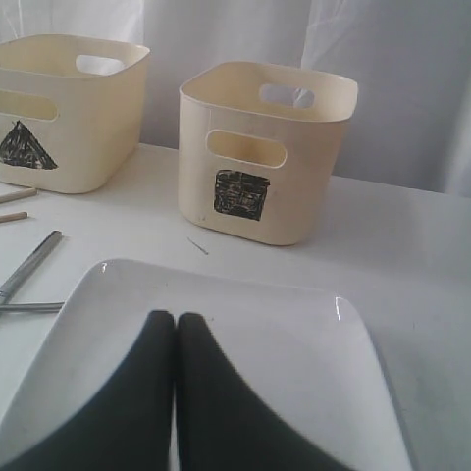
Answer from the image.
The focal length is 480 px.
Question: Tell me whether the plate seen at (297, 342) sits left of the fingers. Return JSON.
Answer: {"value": false}

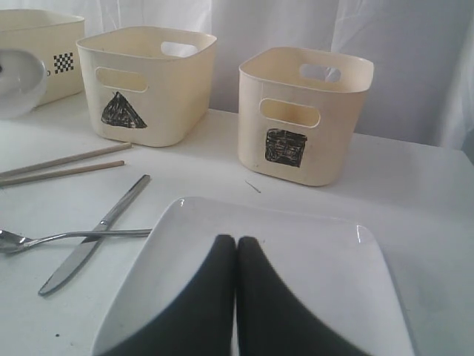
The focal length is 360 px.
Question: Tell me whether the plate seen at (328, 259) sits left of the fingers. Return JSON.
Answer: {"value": false}

